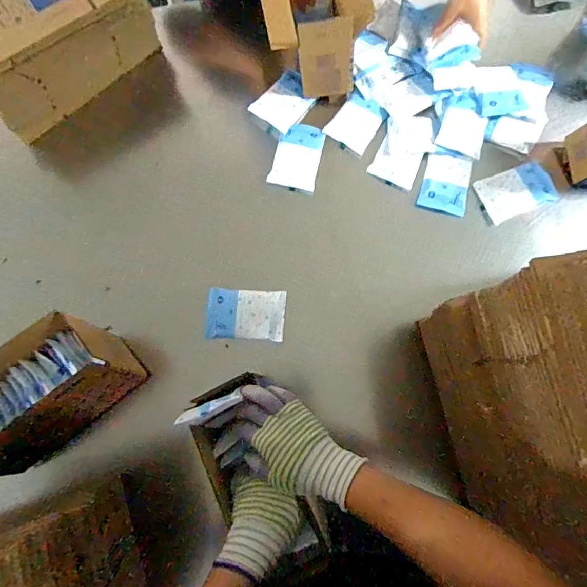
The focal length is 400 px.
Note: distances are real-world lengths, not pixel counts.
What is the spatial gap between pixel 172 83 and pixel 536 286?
0.911 metres

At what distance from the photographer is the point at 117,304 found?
1.181 meters

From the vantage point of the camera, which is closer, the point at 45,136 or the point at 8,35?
the point at 8,35

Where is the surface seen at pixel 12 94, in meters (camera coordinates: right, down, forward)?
(-0.517, -0.366, 0.742)

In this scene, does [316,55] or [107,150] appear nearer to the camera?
[316,55]

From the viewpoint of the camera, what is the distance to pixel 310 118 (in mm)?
824

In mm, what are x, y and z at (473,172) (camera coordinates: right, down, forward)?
(346, -233, 774)

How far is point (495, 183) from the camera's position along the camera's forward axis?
30.52 inches

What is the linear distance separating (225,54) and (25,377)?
0.850 meters

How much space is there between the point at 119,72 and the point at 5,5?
0.206 meters

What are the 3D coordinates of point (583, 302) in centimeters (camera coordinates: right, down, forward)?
(25.3, 0.8, 35.2)

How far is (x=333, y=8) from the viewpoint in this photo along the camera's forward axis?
81.0 cm

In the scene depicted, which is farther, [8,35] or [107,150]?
[107,150]

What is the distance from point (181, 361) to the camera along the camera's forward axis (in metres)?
1.042

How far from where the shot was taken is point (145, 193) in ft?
3.759

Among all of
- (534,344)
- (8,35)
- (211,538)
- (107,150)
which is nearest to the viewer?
(534,344)

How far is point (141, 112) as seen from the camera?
96.8 centimetres

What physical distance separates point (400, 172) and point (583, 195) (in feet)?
1.162

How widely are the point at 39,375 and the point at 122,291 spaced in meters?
0.670

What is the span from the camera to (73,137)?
2.986ft

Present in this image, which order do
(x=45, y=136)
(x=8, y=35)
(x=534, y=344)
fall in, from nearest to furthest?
(x=534, y=344) → (x=8, y=35) → (x=45, y=136)

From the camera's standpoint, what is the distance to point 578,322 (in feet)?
1.182

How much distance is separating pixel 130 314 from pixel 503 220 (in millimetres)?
995
